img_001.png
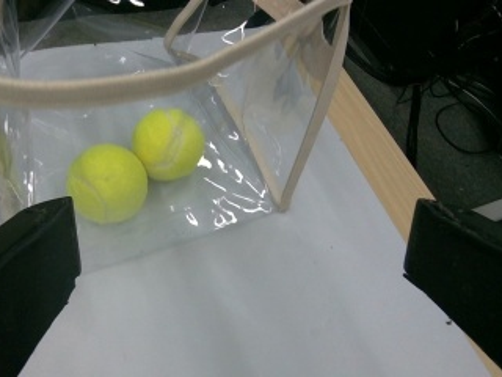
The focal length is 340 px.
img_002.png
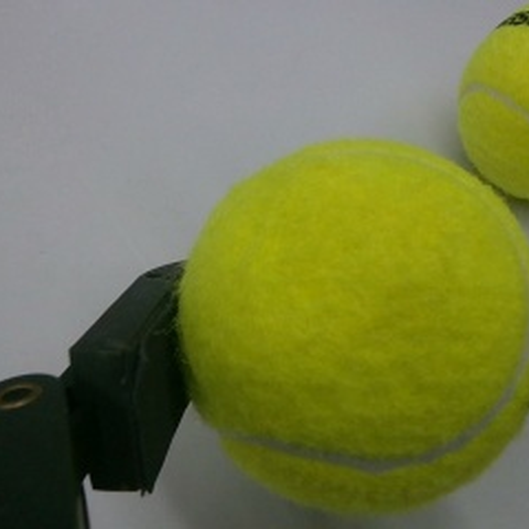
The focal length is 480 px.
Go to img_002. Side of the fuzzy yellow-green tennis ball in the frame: right.
